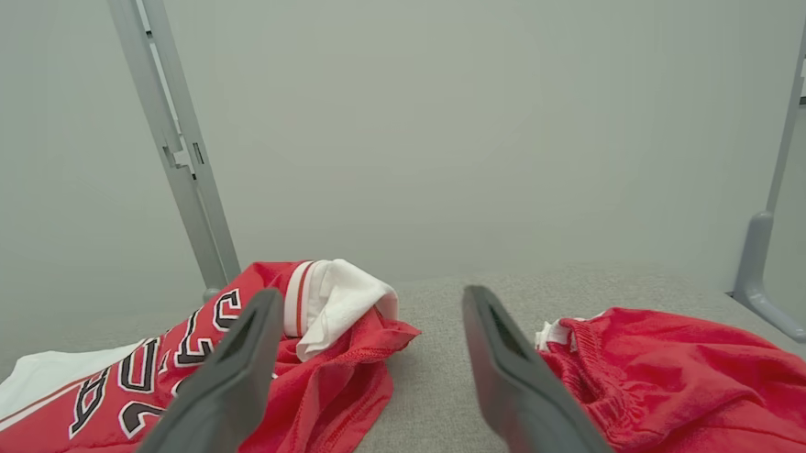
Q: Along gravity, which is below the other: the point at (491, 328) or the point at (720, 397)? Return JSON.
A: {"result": "point at (720, 397)"}
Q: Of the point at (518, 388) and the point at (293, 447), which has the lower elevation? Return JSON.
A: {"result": "point at (293, 447)"}
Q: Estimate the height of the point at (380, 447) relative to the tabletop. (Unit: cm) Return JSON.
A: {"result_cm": 0}
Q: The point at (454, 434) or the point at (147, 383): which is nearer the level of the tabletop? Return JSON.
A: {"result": "point at (454, 434)"}
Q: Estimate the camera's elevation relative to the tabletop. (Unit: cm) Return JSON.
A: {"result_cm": 22}
